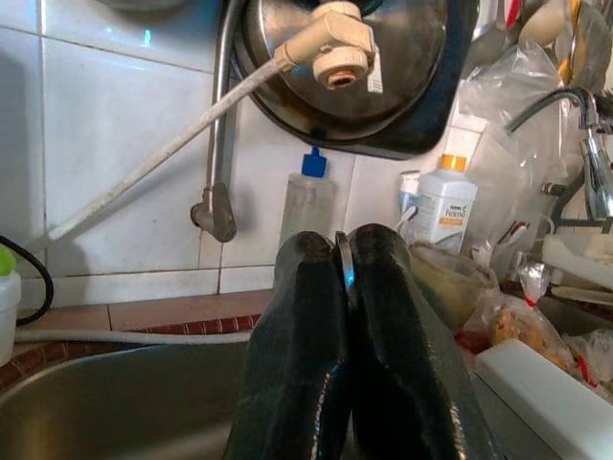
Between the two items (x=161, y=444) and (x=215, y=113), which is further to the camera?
(x=161, y=444)

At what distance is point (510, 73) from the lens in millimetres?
599

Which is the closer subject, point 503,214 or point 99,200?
point 99,200

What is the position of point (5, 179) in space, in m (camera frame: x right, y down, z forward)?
(-0.285, -0.045, 0.359)

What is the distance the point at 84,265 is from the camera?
1.355 feet

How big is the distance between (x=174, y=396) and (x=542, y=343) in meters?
0.407

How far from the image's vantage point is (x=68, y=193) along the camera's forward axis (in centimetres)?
38.8

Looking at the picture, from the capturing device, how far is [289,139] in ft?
1.672

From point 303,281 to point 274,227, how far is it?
458 mm

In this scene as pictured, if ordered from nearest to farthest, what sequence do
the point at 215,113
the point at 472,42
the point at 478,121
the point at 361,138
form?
the point at 215,113 → the point at 361,138 → the point at 472,42 → the point at 478,121

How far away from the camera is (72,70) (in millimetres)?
367

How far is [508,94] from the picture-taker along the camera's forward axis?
2.007ft

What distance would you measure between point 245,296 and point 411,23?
389mm

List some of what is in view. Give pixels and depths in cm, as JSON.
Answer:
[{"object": "thin metal utensil", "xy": [343, 262], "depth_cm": 8.3}]

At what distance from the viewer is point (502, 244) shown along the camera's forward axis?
0.693m

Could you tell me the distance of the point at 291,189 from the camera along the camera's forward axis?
49.0cm

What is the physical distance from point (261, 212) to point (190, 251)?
4.09 inches

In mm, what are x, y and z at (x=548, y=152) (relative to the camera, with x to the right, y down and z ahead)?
(376, -118, 602)
